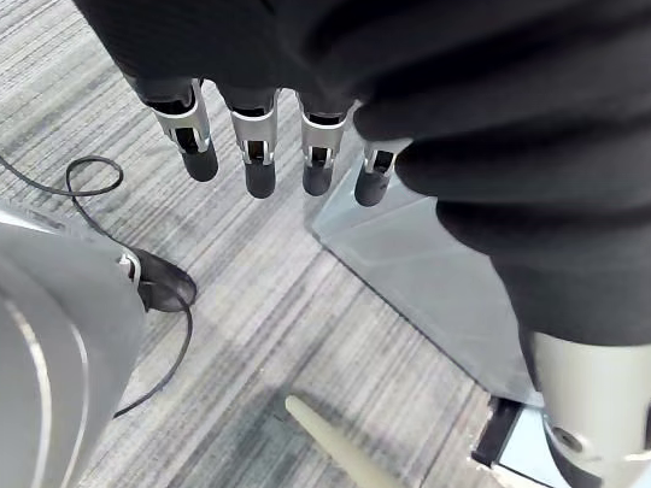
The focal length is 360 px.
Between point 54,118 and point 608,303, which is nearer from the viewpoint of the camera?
point 608,303

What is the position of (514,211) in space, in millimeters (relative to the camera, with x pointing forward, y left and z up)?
(101, -54, 9)

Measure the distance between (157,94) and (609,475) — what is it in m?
0.28

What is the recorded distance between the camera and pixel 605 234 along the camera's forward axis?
91 millimetres

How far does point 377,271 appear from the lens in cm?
60.6

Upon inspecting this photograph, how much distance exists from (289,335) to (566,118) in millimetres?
558

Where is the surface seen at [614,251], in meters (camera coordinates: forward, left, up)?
(0.093, -0.076, -0.002)

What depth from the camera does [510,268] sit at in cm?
11.8

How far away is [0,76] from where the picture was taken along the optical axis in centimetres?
53.0

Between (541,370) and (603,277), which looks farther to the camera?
(541,370)

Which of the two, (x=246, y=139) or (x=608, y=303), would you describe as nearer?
(x=608, y=303)

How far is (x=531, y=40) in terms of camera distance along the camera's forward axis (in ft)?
0.23

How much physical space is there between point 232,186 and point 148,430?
0.38 m

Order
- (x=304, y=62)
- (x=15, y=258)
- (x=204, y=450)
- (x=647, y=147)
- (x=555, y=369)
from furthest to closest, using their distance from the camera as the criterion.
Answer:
(x=204, y=450), (x=15, y=258), (x=555, y=369), (x=304, y=62), (x=647, y=147)

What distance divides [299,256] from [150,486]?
38.2 cm

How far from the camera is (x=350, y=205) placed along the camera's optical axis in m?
0.57

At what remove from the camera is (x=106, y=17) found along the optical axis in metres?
0.10

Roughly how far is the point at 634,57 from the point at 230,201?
577mm

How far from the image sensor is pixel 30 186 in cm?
51.5

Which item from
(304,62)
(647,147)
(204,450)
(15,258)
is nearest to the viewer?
(647,147)

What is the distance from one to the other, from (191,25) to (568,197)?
0.10 meters

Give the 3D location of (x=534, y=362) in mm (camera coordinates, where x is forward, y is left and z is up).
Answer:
(156, -91, -51)

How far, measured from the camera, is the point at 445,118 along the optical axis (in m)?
0.09
